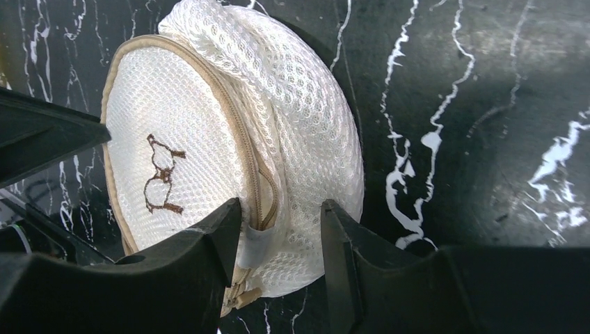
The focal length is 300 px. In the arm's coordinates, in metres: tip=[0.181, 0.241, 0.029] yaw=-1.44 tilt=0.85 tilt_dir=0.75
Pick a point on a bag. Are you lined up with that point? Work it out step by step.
Bag: pixel (226, 117)
Going straight down, the gripper lands at: (279, 205)
Gap right in the image ≈ -0.020 m
Gap up in the image ≈ 0.043 m
Image right, in the arm's axes = (cos(yaw), sin(yaw)) = (cos(-1.44), sin(-1.44)) = (0.130, -0.991)
Image up, in the arm's axes = (-sin(yaw), cos(yaw)) = (0.991, 0.130)
Move = gap right * image right + gap up * image up = -0.020 * (0.130, -0.991) + 0.043 * (0.991, 0.130) = (0.040, 0.025) m
Goal = tip + move = (0.181, 0.241) + (0.040, 0.025) = (0.221, 0.266) m
Distance to move = sqrt(0.040^2 + 0.025^2) = 0.047 m
Lined up (within 0.02 m)? 0.047 >= 0.02, so no
